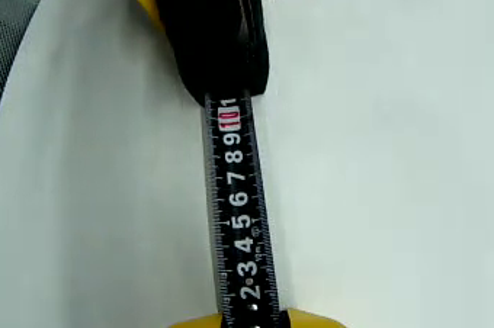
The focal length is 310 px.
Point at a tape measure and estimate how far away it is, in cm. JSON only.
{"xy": [241, 243], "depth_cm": 12.0}
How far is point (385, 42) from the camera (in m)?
0.171
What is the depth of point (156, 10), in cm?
13.1
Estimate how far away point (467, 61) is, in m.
0.166
